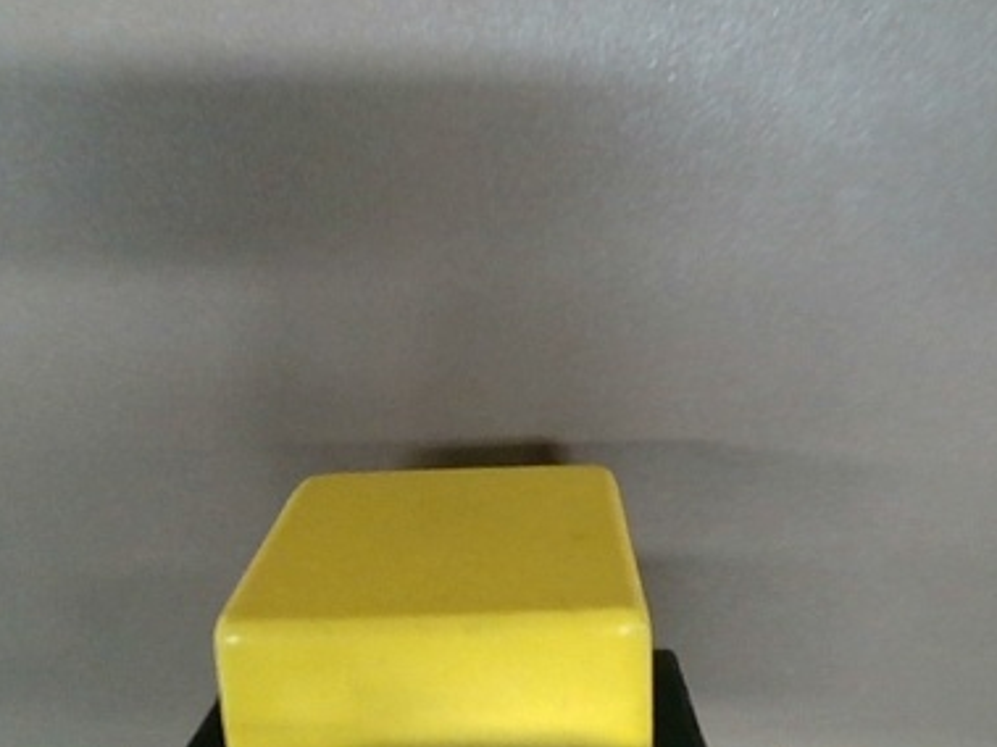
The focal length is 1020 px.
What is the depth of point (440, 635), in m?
0.114
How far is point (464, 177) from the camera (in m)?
0.163
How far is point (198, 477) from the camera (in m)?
0.173
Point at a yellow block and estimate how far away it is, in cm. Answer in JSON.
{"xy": [435, 632], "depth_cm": 11.4}
